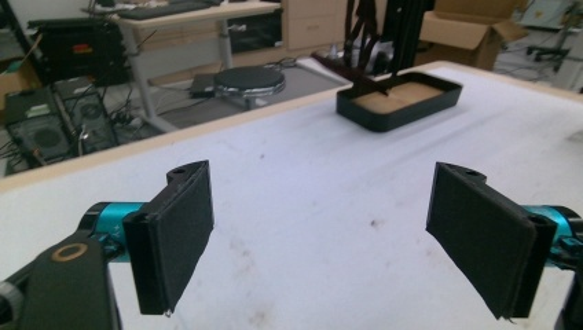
So how far away from us is point x=54, y=134 in this picture? Estimated at 1.2 m.
Find the depth of point x=501, y=57. Looks like 3.1 m.
Which one is more in the foreground, point x=513, y=47 or point x=323, y=77? It's point x=323, y=77.
